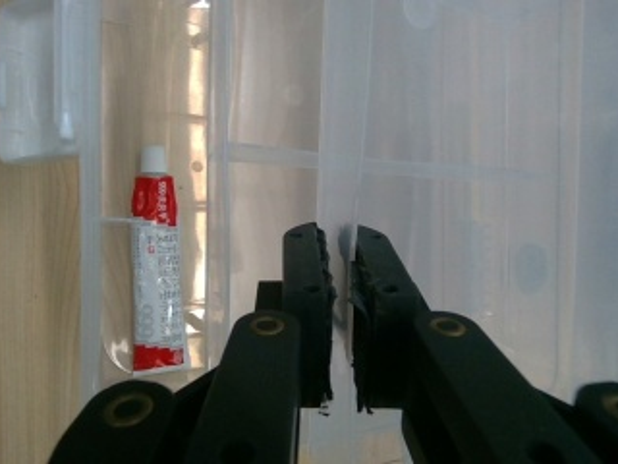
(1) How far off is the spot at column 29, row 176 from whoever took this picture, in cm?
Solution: I'd say 22.7 centimeters.
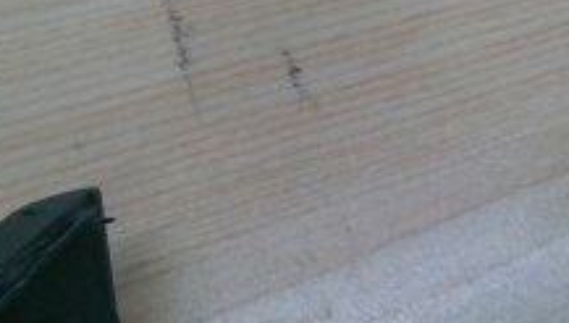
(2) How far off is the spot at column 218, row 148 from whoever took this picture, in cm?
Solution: I'd say 12.1 centimeters.
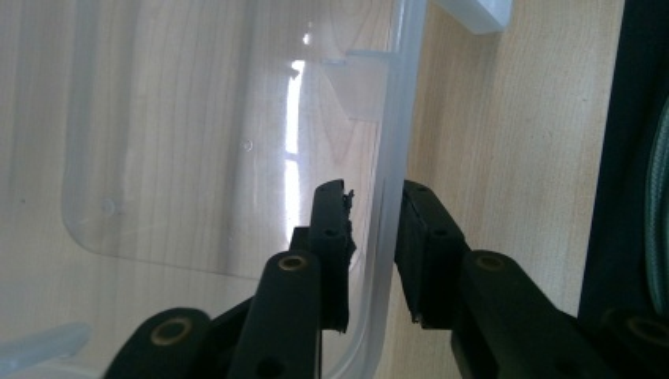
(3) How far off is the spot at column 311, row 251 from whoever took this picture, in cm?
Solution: I'd say 7.9 centimeters.
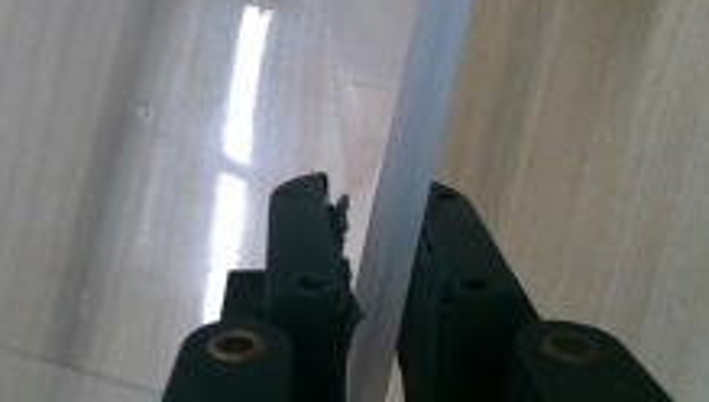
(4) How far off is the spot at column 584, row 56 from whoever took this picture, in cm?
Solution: I'd say 18.3 centimeters.
